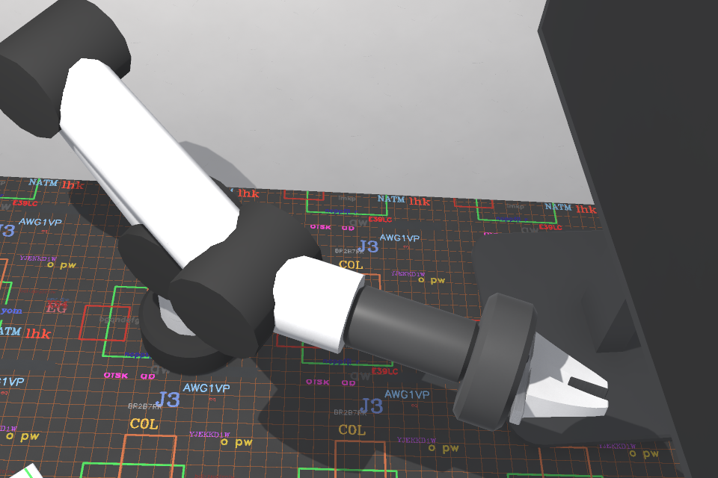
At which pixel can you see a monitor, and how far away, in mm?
(649, 220), 687 mm

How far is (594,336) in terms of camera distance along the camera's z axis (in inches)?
32.56

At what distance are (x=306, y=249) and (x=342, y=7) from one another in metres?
0.422

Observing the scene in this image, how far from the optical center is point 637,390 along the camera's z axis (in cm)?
80.4

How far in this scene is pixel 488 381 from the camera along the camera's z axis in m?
0.536

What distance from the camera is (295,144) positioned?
1.089m

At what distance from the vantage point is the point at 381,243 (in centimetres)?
89.1

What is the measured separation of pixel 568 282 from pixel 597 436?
0.155 meters

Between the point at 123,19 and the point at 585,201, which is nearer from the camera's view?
the point at 123,19

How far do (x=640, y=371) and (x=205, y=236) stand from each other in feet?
1.415

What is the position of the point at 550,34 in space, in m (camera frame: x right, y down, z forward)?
(0.181, -0.193, 0.887)

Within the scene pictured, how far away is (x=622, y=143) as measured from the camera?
0.730 m

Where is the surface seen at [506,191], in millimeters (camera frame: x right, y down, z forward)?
(182, -59, 1159)

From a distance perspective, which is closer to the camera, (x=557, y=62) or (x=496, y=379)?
(x=496, y=379)

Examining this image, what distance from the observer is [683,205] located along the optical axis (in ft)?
2.078

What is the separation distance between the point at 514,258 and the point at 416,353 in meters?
0.341

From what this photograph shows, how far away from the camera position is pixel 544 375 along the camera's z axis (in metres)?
0.562
